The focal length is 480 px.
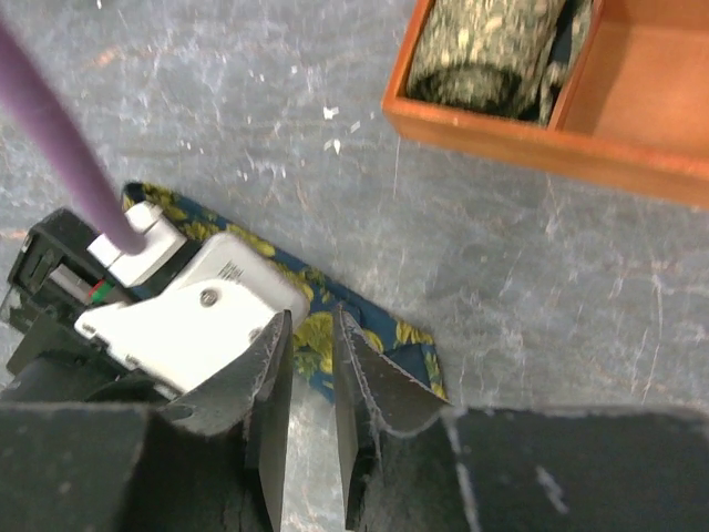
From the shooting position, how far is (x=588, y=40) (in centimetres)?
23.3

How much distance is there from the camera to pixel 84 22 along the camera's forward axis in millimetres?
419

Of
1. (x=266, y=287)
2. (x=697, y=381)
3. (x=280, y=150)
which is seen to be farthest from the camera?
(x=280, y=150)

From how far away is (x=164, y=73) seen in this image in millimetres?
382

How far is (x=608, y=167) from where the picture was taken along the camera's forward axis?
243 millimetres

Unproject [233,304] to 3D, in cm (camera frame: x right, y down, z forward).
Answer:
(-3.8, 1.2, 14.6)

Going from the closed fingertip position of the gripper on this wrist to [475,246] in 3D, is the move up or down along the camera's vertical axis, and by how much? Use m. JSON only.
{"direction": "up", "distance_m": 0.029}

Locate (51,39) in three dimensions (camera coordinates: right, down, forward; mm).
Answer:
(-289, -216, 432)

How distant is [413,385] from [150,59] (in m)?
0.400

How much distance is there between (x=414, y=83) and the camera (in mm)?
257

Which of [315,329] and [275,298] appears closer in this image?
[275,298]

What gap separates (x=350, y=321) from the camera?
0.450ft

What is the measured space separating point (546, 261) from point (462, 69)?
0.379ft

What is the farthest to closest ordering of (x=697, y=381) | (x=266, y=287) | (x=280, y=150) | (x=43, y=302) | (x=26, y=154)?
(x=26, y=154), (x=280, y=150), (x=697, y=381), (x=43, y=302), (x=266, y=287)

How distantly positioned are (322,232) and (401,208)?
0.055m

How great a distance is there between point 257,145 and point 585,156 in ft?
0.699

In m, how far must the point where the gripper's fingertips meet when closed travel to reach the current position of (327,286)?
0.160

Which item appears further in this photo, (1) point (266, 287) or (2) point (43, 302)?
(2) point (43, 302)

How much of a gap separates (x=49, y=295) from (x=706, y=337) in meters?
0.300

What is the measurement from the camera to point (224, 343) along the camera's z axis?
14.6cm

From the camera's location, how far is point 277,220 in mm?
333

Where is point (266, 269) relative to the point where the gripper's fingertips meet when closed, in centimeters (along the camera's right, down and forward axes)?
(-1.4, -1.6, 0.1)

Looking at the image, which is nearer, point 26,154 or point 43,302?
point 43,302

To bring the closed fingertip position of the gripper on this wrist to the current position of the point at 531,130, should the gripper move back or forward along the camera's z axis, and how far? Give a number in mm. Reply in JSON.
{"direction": "forward", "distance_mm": 90}

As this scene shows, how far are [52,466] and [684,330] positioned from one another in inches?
11.44

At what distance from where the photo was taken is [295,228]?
1.076 ft

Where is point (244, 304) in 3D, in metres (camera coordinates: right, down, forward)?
(-0.034, 0.012, 0.147)
